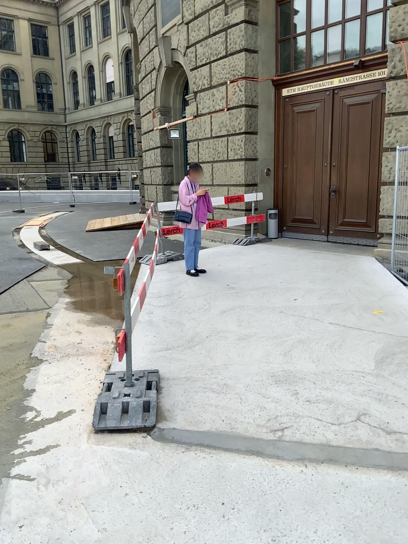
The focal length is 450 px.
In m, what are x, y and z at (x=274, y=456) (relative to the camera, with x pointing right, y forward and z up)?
(0.40, 2.59, -1.07)

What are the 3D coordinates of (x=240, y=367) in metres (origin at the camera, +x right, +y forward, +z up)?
(0.29, 3.69, -0.79)

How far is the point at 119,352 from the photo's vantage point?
10.3 feet

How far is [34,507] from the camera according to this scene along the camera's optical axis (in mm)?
2186

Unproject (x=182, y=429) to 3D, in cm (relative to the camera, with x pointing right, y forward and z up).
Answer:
(-14, 284, -100)

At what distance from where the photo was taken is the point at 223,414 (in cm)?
300

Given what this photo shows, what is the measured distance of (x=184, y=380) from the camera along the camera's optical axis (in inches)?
137

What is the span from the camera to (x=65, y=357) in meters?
4.13

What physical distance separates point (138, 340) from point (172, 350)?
43 cm

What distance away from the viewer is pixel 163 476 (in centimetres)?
243

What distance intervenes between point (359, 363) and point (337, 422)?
0.96 m

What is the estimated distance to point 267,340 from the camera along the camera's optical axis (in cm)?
423

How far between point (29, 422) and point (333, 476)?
1918mm

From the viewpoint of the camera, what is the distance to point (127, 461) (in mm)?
2547

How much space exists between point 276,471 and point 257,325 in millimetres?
2194

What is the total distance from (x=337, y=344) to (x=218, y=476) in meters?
2.06

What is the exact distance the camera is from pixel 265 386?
3359mm
